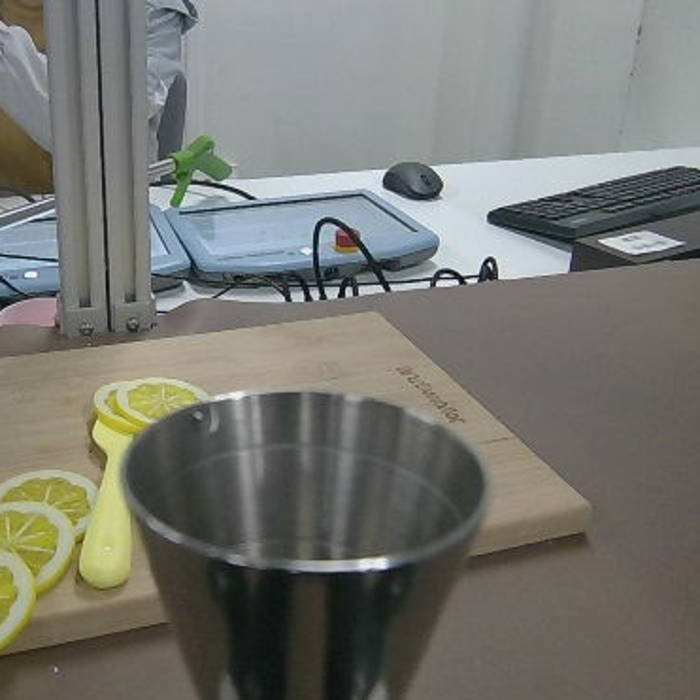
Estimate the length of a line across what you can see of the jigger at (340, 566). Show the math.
Physical size ~ 3.8 cm
Endpoints: (151, 566), (461, 566)
Size in pixels = 461 - 151 = 310 px
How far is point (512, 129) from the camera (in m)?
2.564
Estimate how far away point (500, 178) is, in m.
1.392
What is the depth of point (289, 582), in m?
0.096
